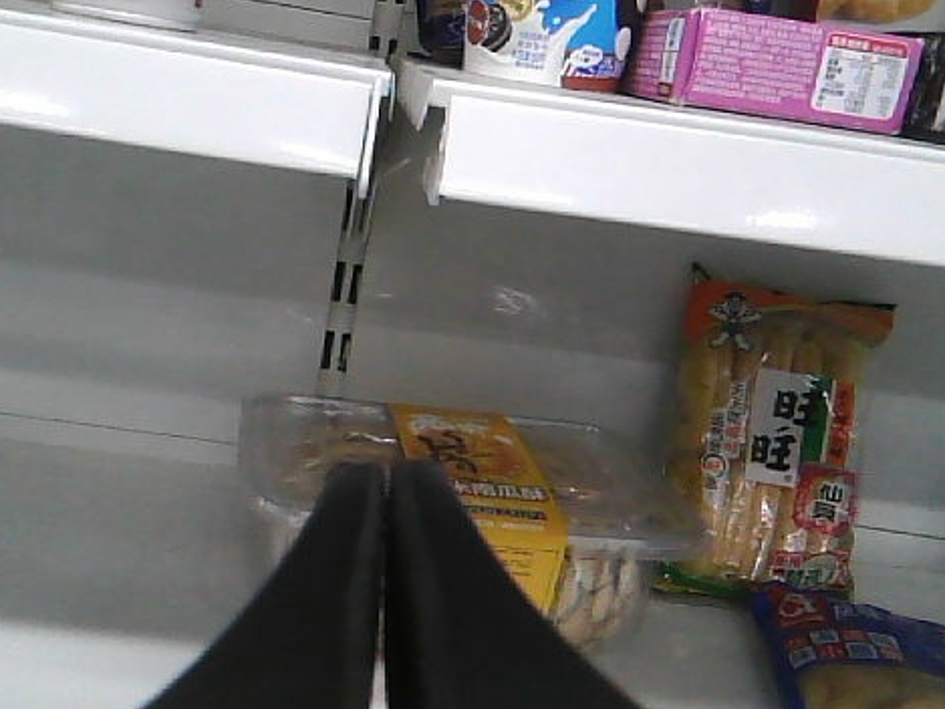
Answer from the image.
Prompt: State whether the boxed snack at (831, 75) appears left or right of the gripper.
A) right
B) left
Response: A

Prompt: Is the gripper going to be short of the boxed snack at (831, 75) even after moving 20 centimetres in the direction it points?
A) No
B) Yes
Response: B

